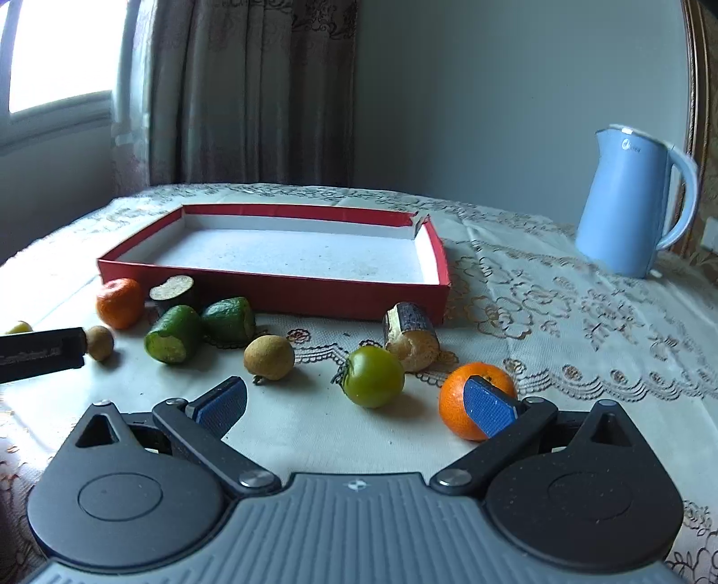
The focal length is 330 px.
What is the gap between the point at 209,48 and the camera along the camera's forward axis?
62.5 cm

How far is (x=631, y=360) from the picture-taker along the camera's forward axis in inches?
8.83

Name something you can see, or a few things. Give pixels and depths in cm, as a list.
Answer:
- stemmed green tomato [373,376]: 17.3 cm
- shallow red cardboard box [278,290]: 24.0 cm
- small orange tangerine [453,403]: 16.2 cm

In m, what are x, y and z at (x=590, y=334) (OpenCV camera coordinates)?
(0.222, 0.033, 0.260)

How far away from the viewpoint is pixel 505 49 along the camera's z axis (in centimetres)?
84.5

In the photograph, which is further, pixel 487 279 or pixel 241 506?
pixel 487 279

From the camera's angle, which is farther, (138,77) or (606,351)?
(138,77)

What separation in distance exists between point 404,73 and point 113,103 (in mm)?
1007

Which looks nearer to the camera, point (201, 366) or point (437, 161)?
point (201, 366)

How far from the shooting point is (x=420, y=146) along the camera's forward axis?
1.151 m

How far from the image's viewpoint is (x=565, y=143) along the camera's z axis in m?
0.890

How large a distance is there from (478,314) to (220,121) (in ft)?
2.788

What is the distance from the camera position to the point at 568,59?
2.471 feet

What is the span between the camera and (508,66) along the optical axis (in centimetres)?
86.8

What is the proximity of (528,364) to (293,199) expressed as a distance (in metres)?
0.465

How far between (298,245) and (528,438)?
13.17 inches

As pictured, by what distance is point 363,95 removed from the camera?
117.2cm

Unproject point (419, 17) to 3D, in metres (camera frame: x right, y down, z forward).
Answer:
(0.243, -1.073, 0.928)
